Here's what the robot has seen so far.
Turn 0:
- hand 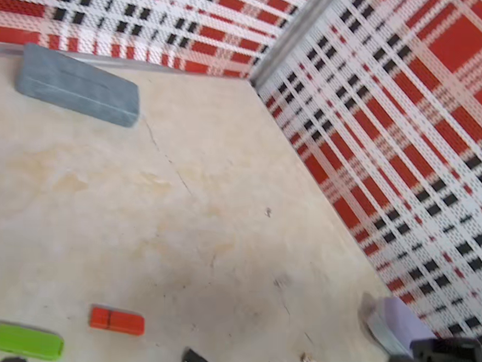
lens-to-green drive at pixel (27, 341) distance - 0.304 m
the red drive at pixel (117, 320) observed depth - 0.365 m
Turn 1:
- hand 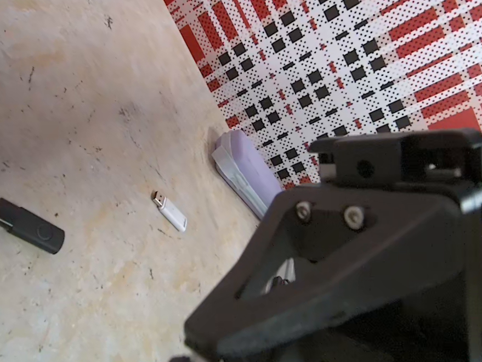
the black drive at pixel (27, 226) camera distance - 0.249 m
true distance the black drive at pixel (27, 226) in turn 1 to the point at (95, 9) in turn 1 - 0.287 m
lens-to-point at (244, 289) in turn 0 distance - 0.508 m
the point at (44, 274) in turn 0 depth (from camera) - 0.350 m
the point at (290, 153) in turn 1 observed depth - 0.765 m
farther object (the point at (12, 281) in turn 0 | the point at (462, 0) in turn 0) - the point at (462, 0) in turn 0
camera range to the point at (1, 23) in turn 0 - 0.482 m
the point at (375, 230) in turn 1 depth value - 0.117 m
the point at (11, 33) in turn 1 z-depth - 0.300 m
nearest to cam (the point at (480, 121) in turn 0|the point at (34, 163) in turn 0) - the point at (34, 163) in turn 0
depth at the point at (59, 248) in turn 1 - 0.267 m
